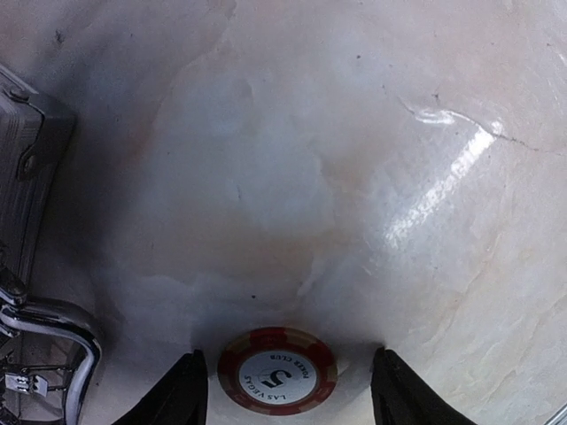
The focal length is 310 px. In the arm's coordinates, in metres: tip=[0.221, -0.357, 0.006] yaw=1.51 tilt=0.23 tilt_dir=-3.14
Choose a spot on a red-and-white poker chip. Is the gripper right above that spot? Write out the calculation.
Red-and-white poker chip: at (276, 371)
Where the gripper would land: (288, 367)
Gap right in the picture ≈ -0.004 m
Gap up in the picture ≈ -0.001 m
Picture right, in the arm's axes = (cos(yaw), sin(yaw)) = (cos(1.51), sin(1.51)) = (0.061, 0.998)
Picture up, in the arm's axes = (-sin(yaw), cos(yaw)) = (-0.998, 0.061)
Move = gap right * picture right + gap up * picture up = -0.004 * (0.061, 0.998) + (-0.001) * (-0.998, 0.061) = (0.001, -0.004) m
Target = tip + move = (0.221, -0.357) + (0.001, -0.004) = (0.222, -0.361) m
Length of the move = sqrt(0.001^2 + (-0.004)^2) = 0.004 m
Lined up (within 0.02 m)? 0.004 < 0.02, so yes
